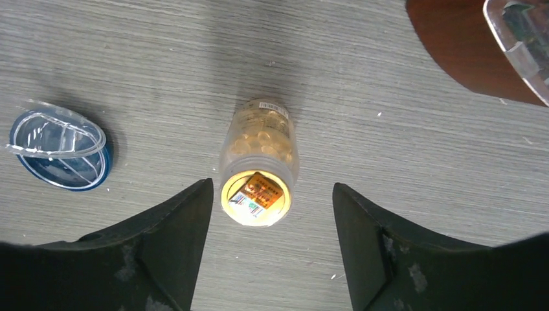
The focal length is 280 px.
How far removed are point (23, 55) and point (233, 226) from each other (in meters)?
0.216

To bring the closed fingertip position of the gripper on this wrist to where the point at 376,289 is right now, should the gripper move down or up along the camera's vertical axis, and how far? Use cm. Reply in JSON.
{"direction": "down", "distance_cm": 2.2}

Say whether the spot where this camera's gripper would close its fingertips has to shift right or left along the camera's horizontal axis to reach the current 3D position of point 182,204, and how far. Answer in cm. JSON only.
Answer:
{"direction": "left", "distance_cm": 3.3}

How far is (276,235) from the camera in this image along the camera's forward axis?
11.26 inches

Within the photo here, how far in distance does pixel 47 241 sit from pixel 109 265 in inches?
12.39

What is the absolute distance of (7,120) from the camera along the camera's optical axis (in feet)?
0.743

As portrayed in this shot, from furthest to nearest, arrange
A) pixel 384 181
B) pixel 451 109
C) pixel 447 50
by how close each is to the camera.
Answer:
pixel 384 181 > pixel 451 109 > pixel 447 50

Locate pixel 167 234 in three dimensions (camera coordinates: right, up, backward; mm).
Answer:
(-36, -26, -92)

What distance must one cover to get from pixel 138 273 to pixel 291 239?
228 mm

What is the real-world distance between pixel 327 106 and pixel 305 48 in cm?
4.7

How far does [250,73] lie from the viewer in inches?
8.18

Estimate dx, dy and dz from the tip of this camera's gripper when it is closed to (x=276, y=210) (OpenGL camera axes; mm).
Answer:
(3, -12, 2)

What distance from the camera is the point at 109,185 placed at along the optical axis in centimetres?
25.7

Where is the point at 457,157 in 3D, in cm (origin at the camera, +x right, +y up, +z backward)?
(15.7, -0.1, -24.1)

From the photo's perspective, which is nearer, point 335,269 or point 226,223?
point 226,223

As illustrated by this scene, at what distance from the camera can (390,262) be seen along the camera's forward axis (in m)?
0.071

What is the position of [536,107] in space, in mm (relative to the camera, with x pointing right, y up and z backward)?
(206, 39, -219)

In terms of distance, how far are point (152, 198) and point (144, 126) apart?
7.5 cm

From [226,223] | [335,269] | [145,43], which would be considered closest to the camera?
[145,43]

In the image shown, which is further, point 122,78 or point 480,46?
point 122,78

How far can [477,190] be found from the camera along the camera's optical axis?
10.17 inches

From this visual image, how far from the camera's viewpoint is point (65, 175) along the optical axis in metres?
0.236

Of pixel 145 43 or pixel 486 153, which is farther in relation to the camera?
pixel 486 153

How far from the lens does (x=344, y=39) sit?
0.643 ft

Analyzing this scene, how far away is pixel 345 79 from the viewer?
0.210 meters

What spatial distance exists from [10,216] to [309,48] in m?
0.326

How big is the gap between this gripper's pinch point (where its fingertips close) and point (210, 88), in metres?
0.105
